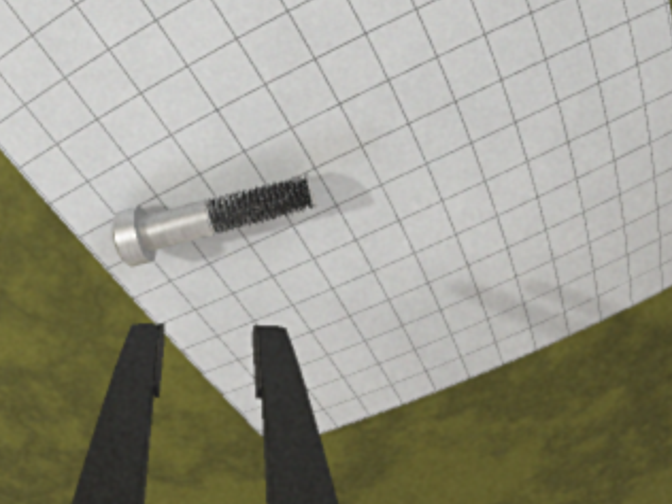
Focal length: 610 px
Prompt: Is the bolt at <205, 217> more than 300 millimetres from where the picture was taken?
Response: nope

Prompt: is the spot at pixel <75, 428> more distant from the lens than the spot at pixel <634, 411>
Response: nope

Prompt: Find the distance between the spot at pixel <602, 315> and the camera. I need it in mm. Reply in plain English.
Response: I'd estimate 256 millimetres.

